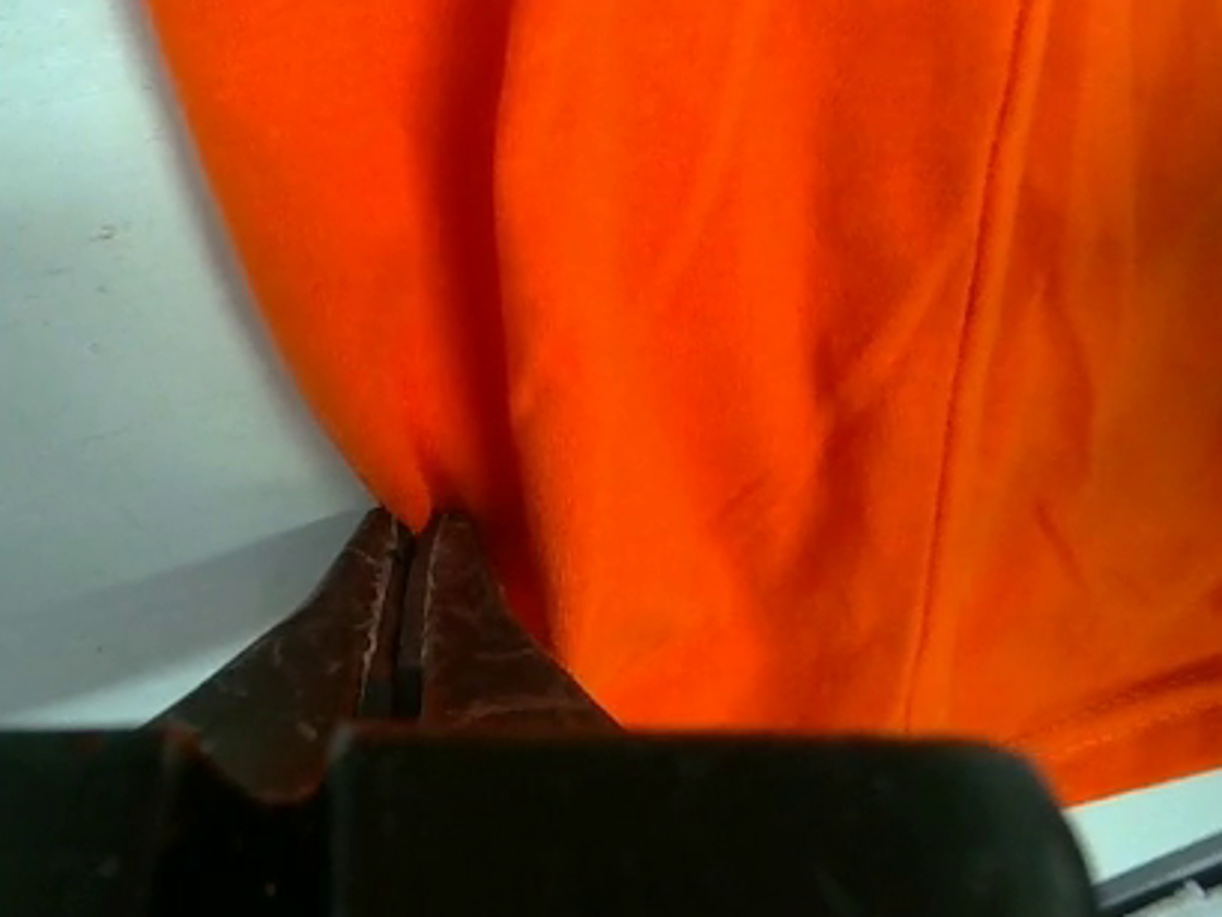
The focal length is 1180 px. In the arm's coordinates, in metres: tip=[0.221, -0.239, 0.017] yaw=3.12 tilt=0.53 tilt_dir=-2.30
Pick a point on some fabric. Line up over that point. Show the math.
Fabric: at (823, 147)
Spot straight below the gripper: (422, 537)
Offset right in the picture: about 0.049 m
Offset up in the picture: about 0.046 m
Picture right, in the arm's axes = (cos(yaw), sin(yaw)) = (cos(3.12), sin(3.12)) = (-1.000, 0.022)
Picture up, in the arm's axes = (-sin(yaw), cos(yaw)) = (-0.022, -1.000)
Move = offset right * picture right + offset up * picture up = 0.049 * (-1.000, 0.022) + 0.046 * (-0.022, -1.000) = (-0.050, -0.045) m
Goal = tip + move = (0.221, -0.239) + (-0.050, -0.045) = (0.171, -0.284) m
Distance to move = sqrt((-0.050)^2 + (-0.045)^2) = 0.067 m
Lined up before the move (within 0.02 m)? 0.067 >= 0.02, so no
